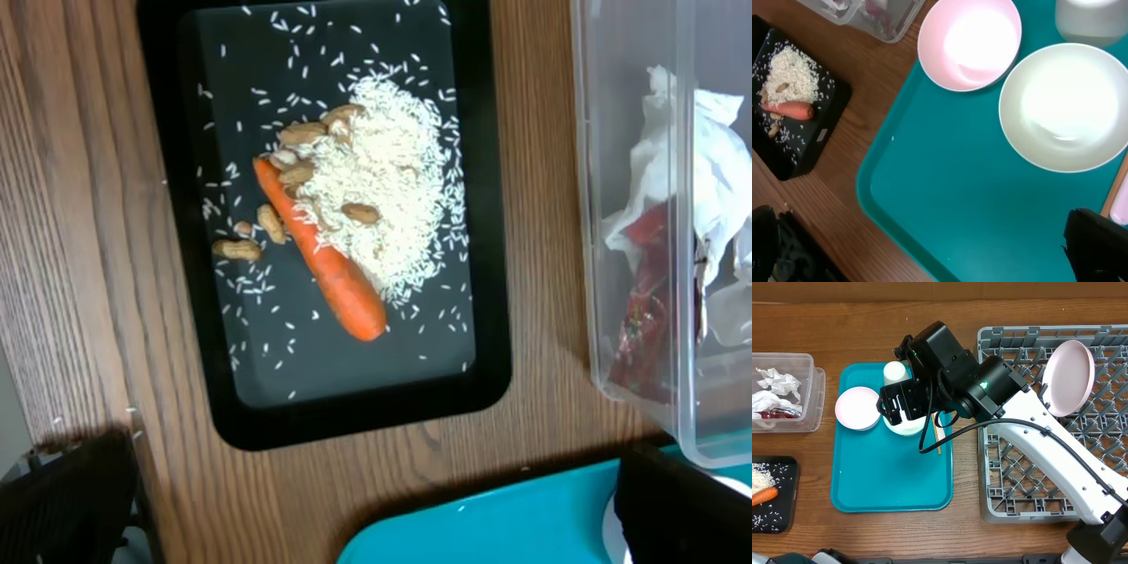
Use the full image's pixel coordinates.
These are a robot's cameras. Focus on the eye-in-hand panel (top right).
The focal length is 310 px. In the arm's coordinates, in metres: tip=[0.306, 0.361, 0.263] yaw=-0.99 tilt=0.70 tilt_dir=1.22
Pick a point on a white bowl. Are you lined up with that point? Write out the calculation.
White bowl: at (1069, 108)
Going straight down, the gripper lands at: (1034, 169)
Offset right in the image ≈ 0.038 m
Offset up in the image ≈ 0.063 m
Image right, in the arm's axes = (cos(yaw), sin(yaw)) = (cos(-0.99), sin(-0.99)) = (0.549, -0.836)
Image up, in the arm's axes = (-sin(yaw), cos(yaw)) = (0.836, 0.549)
Move = offset right × image right + offset up × image up = 0.038 × (0.549, -0.836) + 0.063 × (0.836, 0.549) = (0.074, 0.003) m
Goal = tip + move = (0.306, 0.361) + (0.074, 0.003) = (0.380, 0.364) m
Length of the move = √(0.074² + 0.003²) = 0.074 m
Lined up (within 0.02 m)? 0.074 ≥ 0.02, so no
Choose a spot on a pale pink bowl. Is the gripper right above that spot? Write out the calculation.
Pale pink bowl: at (969, 37)
Going straight down, the gripper lands at: (1034, 169)
Offset right in the image ≈ -0.068 m
Offset up in the image ≈ 0.155 m
Image right, in the arm's axes = (cos(yaw), sin(yaw)) = (cos(-0.99), sin(-0.99)) = (0.549, -0.836)
Image up, in the arm's axes = (-sin(yaw), cos(yaw)) = (0.836, 0.549)
Move = offset right × image right + offset up × image up = -0.068 × (0.549, -0.836) + 0.155 × (0.836, 0.549) = (0.092, 0.142) m
Goal = tip + move = (0.306, 0.361) + (0.092, 0.142) = (0.398, 0.503) m
Length of the move = √(0.092² + 0.142²) = 0.169 m
Lined up (within 0.02 m)? 0.169 ≥ 0.02, so no
